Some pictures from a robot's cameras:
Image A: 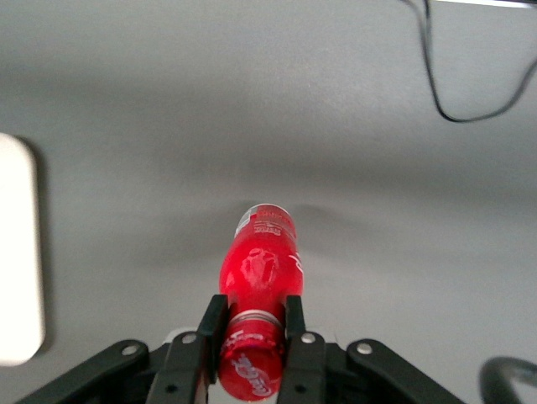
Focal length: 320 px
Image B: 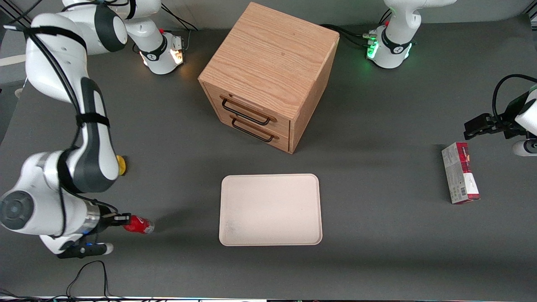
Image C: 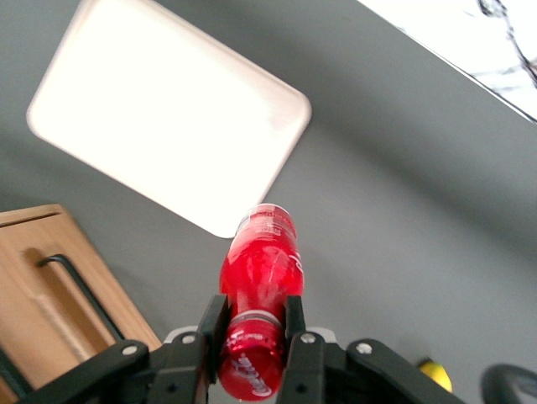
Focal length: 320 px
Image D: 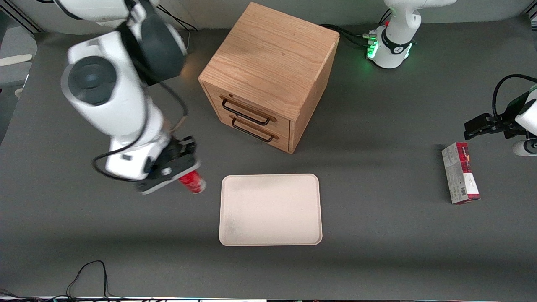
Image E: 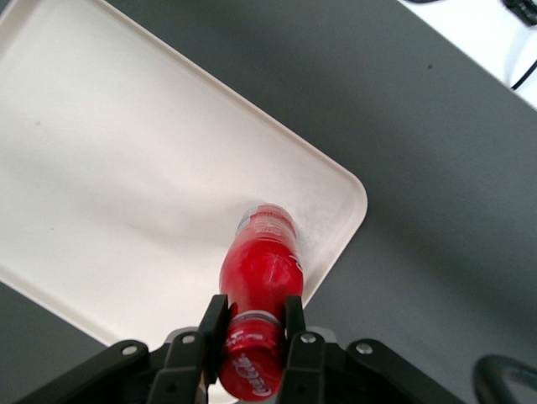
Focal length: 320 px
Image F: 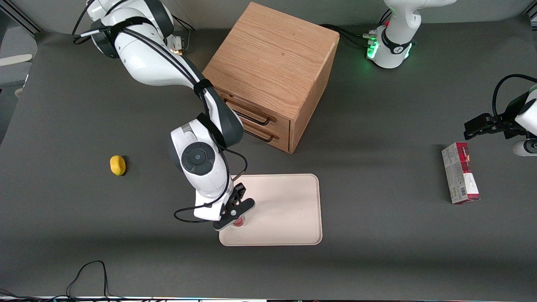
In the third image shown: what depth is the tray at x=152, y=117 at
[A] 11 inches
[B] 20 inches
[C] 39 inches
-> B
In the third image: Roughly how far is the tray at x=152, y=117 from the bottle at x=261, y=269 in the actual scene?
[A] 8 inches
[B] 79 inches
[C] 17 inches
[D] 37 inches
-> C
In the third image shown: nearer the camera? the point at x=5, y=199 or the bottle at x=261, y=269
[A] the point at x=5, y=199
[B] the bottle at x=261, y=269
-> B
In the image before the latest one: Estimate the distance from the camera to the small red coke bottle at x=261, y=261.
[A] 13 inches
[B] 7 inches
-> B
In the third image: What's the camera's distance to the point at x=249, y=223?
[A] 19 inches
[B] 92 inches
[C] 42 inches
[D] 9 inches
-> D
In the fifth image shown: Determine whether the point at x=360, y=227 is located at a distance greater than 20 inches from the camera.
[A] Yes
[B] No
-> B
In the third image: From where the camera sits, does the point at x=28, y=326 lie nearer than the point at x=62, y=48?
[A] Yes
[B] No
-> A
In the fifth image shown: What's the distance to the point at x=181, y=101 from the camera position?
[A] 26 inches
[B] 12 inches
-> B
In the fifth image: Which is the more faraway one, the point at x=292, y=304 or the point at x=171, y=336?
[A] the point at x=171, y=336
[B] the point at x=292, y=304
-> B
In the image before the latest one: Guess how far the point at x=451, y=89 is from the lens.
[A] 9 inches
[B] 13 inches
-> B
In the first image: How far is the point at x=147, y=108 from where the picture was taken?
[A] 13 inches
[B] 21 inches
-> A
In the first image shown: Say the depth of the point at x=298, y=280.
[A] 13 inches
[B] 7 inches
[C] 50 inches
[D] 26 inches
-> B
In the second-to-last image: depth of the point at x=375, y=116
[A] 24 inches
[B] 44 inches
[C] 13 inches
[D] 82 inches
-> C
